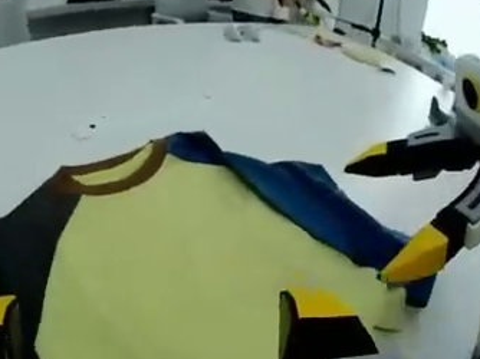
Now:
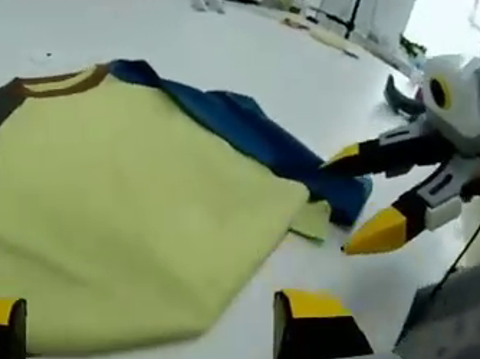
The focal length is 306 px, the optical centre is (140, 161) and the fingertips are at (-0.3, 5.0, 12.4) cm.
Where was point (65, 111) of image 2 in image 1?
[126, 209]
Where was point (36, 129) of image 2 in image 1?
[98, 239]
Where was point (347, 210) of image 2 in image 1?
[422, 293]
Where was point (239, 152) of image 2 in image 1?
[316, 242]
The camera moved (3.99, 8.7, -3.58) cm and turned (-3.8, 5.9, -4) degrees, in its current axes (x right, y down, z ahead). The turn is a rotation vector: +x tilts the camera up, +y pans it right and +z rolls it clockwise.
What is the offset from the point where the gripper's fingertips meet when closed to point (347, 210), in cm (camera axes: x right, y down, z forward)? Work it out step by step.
In image 1: (422, 293)
Lens distortion: too large to triangulate
Depth by eye ≈ 25.7 cm
Right of the camera ≈ 21.1 cm
Down from the camera ≈ 5.0 cm
Offset = (right, down, depth) − fingertips = (21.1, 5.0, 25.7) − (-0.3, 5.0, 12.4) = (21.4, 0.0, 13.3) cm
Would the fingertips close on that exact spot? no
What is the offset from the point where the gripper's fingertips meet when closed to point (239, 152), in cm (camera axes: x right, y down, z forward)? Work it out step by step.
In image 1: (316, 242)
Lens distortion: too large to triangulate
Depth by eye ≈ 33.0 cm
Right of the camera ≈ 11.1 cm
Down from the camera ≈ -1.0 cm
Offset = (right, down, depth) − fingertips = (11.1, -1.0, 33.0) − (-0.3, 5.0, 12.4) = (11.4, -6.0, 20.6) cm
Would the fingertips close on that exact spot? no
